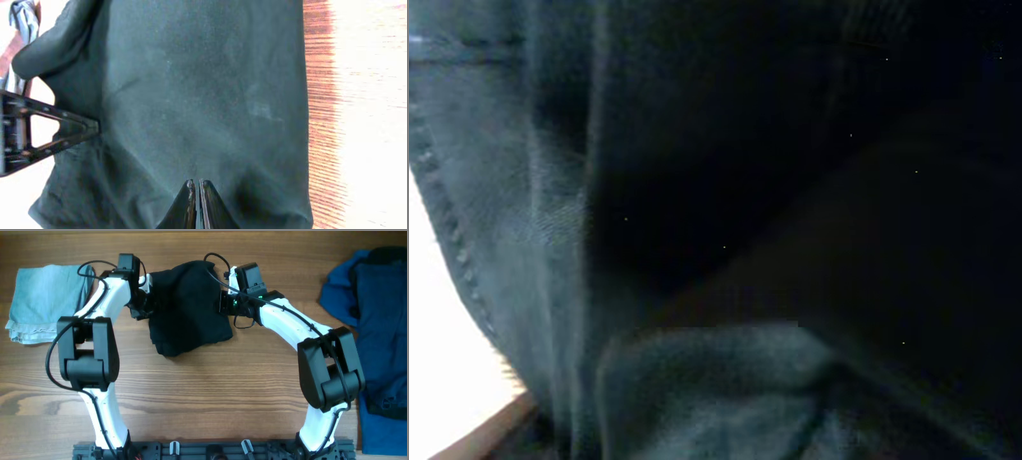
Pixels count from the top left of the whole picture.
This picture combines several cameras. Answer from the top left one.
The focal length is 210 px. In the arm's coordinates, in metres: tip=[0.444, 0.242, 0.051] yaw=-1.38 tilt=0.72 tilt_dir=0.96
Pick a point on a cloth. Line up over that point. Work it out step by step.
Cloth: pixel (203, 95)
Where the gripper would land: (244, 168)
Offset right in the image ≈ -0.032 m
Offset up in the image ≈ 0.053 m
Image right, in the arm's axes = (cos(yaw), sin(yaw)) = (cos(-1.38), sin(-1.38)) = (0.190, -0.982)
Image up, in the arm's axes = (-sin(yaw), cos(yaw)) = (0.982, 0.190)
Move = offset right × image right + offset up × image up = -0.032 × (0.190, -0.982) + 0.053 × (0.982, 0.190) = (0.046, 0.041) m
Goal = tip + move = (0.444, 0.242) + (0.046, 0.041) = (0.490, 0.283) m
Distance to move = √(0.046² + 0.041²) = 0.062 m
Lined up before the move (within 0.02 m)? 0.062 ≥ 0.02, so no
